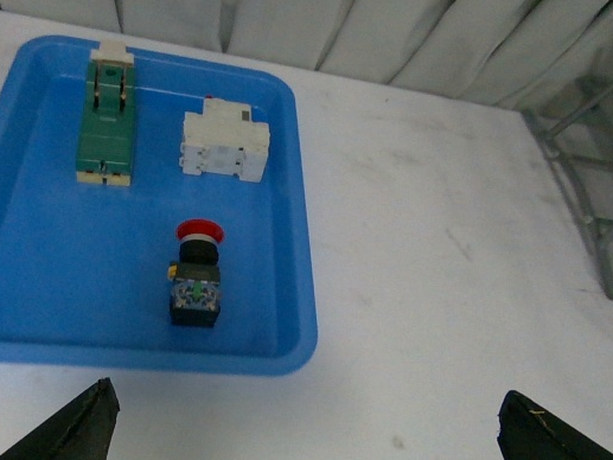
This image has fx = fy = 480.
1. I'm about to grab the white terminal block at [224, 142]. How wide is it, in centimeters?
About 7.5 cm.
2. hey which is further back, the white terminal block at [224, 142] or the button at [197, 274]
That would be the white terminal block.
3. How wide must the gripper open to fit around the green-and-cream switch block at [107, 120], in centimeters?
My estimate is 4.3 cm.
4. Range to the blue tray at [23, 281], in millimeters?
The blue tray at [23, 281] sits about 346 mm away.
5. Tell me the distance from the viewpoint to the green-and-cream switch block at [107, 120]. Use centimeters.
Somewhere near 39.9 cm.
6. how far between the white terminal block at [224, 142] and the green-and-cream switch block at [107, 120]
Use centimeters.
My estimate is 10.1 cm.
